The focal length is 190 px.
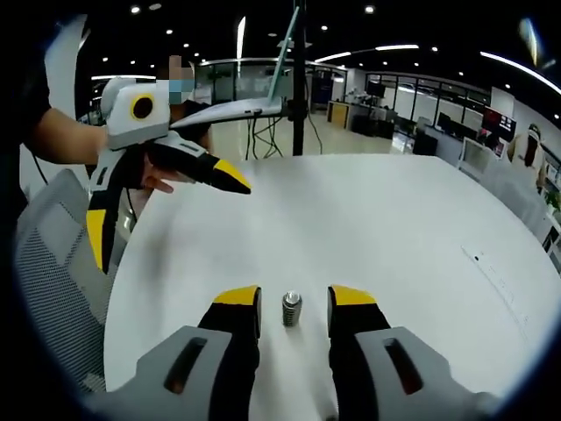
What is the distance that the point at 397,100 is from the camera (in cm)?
429.7

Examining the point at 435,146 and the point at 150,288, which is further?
the point at 435,146

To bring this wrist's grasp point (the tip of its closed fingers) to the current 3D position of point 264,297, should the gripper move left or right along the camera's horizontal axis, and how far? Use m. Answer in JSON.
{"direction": "left", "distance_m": 0.030}

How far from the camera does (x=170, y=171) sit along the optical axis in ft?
0.633

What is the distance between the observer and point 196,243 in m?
0.242

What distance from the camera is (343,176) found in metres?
0.440

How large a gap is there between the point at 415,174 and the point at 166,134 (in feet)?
2.163

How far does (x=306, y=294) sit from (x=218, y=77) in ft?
19.894

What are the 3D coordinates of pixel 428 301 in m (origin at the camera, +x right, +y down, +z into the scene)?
(0.179, 0.120, 0.163)

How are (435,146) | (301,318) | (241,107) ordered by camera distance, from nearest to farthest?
1. (301,318)
2. (241,107)
3. (435,146)

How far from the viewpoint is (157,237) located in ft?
0.798

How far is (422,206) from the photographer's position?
34.5 cm

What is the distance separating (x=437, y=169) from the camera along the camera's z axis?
58.5 cm

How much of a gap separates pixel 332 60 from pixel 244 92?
119.87 inches

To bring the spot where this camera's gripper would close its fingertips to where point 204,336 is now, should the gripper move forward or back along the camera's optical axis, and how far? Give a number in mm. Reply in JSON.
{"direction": "back", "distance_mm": 70}

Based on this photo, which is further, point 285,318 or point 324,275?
point 324,275

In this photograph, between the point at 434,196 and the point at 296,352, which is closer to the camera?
the point at 296,352

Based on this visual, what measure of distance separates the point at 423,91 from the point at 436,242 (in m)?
5.890

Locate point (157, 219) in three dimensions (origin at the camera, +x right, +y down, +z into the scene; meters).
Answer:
(-0.238, 0.023, 0.277)

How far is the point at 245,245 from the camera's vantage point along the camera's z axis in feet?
0.810

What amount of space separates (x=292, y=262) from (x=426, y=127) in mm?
5180

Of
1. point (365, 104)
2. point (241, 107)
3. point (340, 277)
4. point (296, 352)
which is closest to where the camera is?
point (296, 352)

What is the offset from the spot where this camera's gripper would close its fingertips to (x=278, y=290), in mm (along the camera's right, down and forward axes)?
(-15, 31, 66)

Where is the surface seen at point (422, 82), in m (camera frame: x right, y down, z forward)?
(3.886, -3.586, 3.349)

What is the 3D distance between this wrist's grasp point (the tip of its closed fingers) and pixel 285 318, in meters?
0.043

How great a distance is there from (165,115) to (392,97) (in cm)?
639.6

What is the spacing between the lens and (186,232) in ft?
0.846
